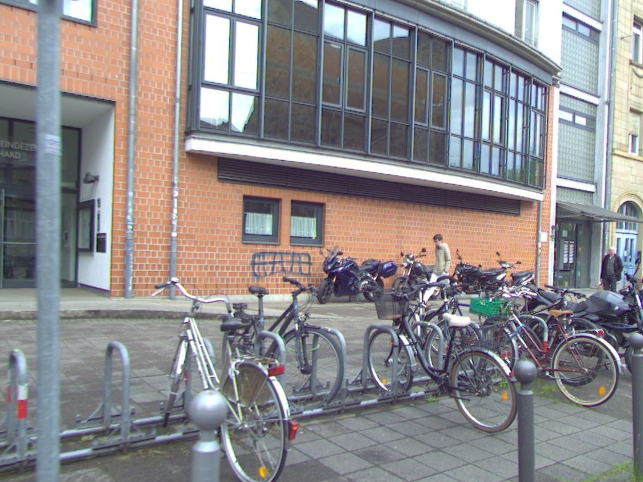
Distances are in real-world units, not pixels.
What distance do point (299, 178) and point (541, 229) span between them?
960 centimetres

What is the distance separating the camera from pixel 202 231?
1197 centimetres

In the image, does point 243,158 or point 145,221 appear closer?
point 145,221

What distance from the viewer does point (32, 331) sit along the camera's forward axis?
7742mm

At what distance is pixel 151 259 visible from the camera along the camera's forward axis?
11.4 m

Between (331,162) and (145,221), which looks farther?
(331,162)

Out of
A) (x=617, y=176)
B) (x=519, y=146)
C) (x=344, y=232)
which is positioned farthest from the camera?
(x=617, y=176)

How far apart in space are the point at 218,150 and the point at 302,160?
6.18ft

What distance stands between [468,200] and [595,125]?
826cm

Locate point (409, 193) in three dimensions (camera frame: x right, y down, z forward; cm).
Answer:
(241, -124, 1551)

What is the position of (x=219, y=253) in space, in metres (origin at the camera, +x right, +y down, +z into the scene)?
(-2.19, 0.26, 12.18)

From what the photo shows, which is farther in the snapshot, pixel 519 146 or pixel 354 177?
pixel 519 146

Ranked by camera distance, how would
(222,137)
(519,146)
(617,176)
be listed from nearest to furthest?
(222,137) < (519,146) < (617,176)

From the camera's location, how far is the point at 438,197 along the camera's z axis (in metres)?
16.2

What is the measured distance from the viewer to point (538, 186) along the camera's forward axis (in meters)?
18.1

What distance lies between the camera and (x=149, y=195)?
1132cm

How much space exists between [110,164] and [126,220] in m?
1.11

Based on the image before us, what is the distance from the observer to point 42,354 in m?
6.57

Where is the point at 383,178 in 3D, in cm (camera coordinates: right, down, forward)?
(163, -159, 1487)

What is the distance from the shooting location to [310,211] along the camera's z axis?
14.2 m

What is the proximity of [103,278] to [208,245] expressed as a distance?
2165mm

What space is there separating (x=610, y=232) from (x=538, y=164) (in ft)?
16.9

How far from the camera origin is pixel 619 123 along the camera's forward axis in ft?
72.3
